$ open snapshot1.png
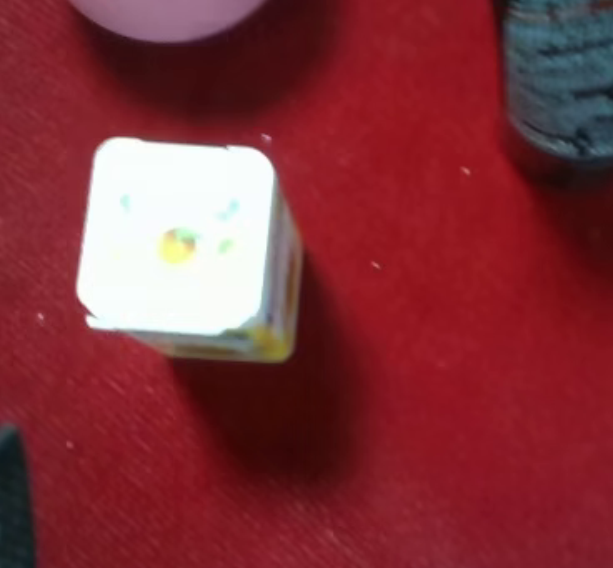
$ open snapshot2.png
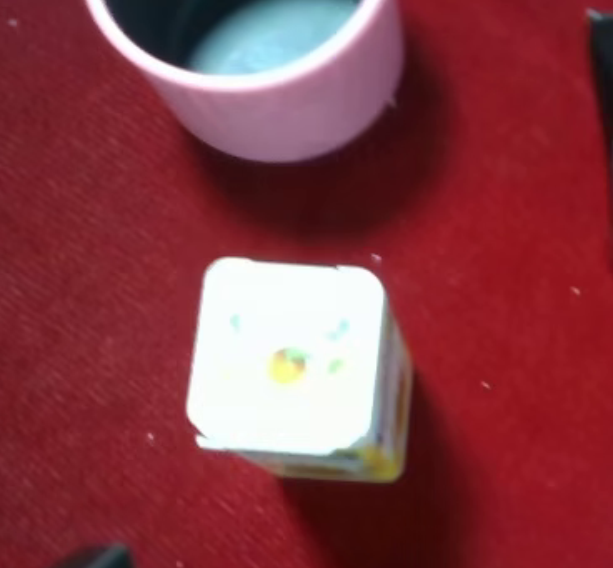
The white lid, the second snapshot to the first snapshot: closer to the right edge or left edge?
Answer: left edge
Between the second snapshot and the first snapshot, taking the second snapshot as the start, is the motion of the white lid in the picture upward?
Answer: yes
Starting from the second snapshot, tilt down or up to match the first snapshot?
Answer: down
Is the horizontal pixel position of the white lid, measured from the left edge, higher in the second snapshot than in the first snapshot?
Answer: yes
